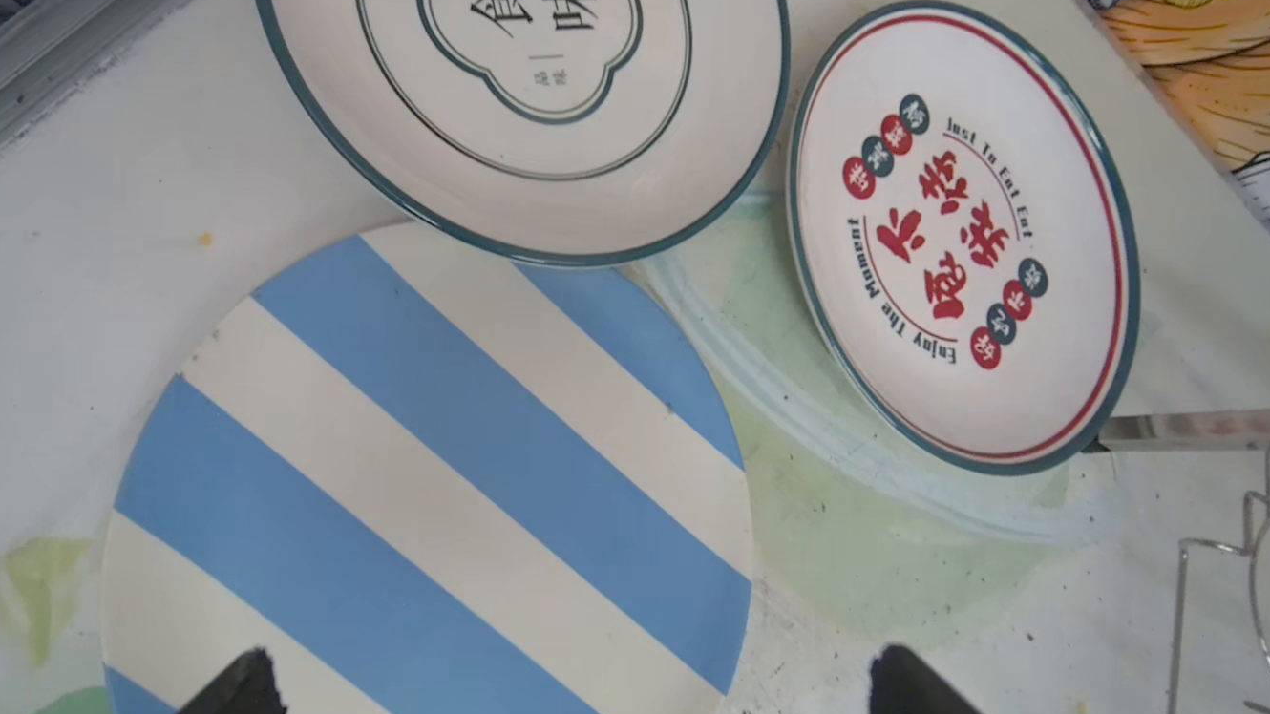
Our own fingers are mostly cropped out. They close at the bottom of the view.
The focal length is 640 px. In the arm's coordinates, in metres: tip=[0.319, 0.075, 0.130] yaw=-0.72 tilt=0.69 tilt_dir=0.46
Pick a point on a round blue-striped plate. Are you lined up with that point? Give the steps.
Round blue-striped plate: pixel (433, 493)
Where the gripper would land, going straight down: (471, 554)
Gap right in the picture ≈ -0.013 m
Gap up in the picture ≈ 0.018 m
Picture right, in the arm's axes = (cos(yaw), sin(yaw)) = (cos(-0.72), sin(-0.72)) = (0.752, -0.659)
Picture up, in the arm's axes = (-sin(yaw), cos(yaw)) = (0.659, 0.752)
Move = gap right · picture right + gap up · picture up = -0.013 · (0.752, -0.659) + 0.018 · (0.659, 0.752) = (0.002, 0.022) m
Goal = tip + move = (0.319, 0.075) + (0.002, 0.022) = (0.321, 0.097) m
Length of the move = √(0.002² + 0.022²) = 0.022 m
Lined up (within 0.02 m)? 0.022 ≥ 0.02, so no
